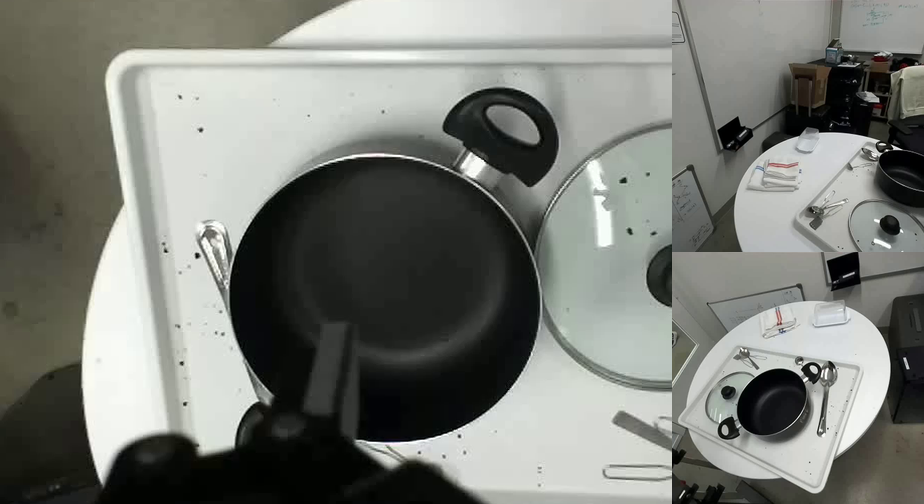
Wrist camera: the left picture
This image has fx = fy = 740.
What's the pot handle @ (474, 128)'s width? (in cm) 5.7 centimetres
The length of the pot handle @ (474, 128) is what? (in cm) I make the pot handle @ (474, 128) about 8.1 centimetres.
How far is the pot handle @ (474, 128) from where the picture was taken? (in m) 0.530 metres from the camera.
